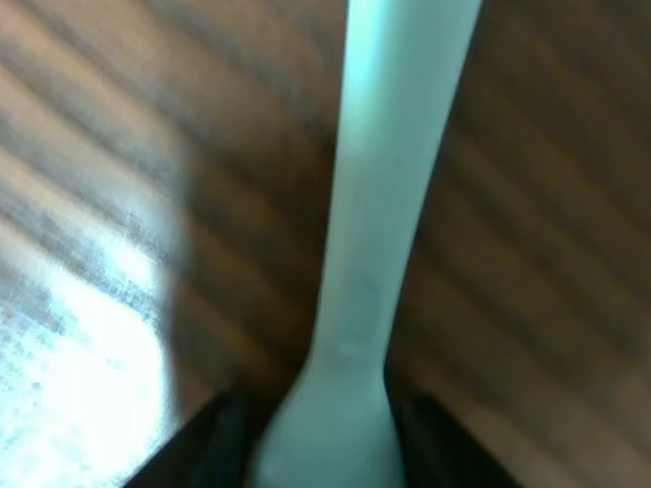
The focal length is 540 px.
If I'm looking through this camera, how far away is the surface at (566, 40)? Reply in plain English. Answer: 8.4 cm or so.
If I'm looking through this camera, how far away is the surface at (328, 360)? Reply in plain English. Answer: 9.0 cm or so.
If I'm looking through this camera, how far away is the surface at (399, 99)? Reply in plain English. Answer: 8.1 cm or so.
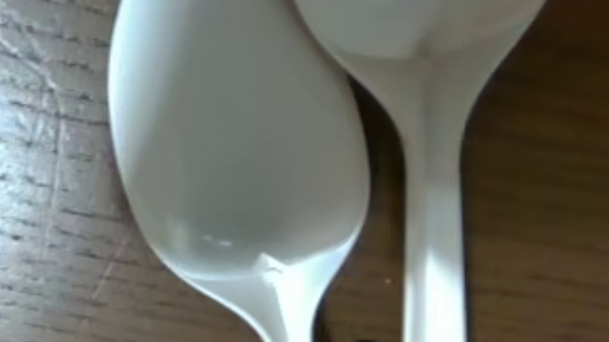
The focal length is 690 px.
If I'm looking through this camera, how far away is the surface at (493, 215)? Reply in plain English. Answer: 12.2 cm or so.
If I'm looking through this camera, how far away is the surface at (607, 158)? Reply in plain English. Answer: 11.9 cm or so.
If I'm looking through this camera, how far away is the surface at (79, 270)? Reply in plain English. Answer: 11.8 cm or so.
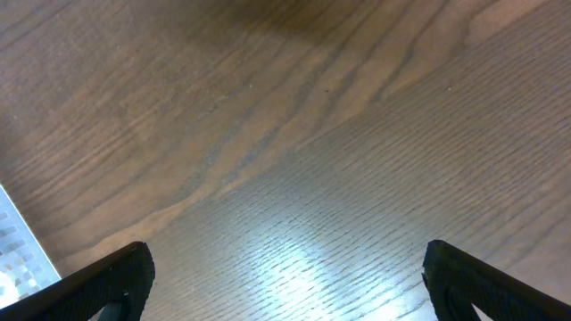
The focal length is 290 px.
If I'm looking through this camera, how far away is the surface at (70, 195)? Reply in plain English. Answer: 25.0 cm or so.
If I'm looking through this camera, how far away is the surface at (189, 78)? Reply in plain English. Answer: 22.6 cm or so.
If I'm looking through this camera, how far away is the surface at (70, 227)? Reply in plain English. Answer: 25.5 cm or so.
